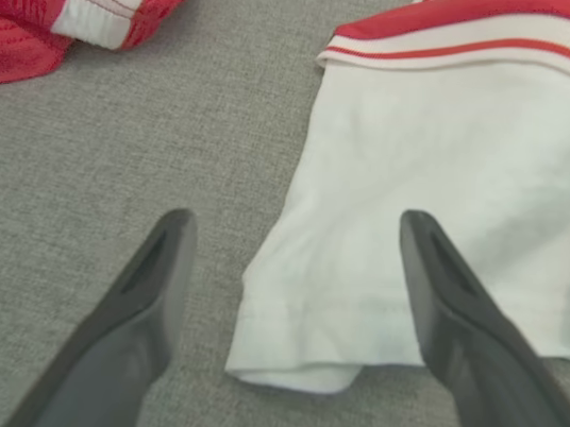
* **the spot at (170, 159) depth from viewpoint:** 6.6 inches
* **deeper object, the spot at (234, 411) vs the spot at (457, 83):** the spot at (457, 83)
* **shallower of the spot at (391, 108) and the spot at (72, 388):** the spot at (72, 388)
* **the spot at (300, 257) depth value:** 5.8 inches
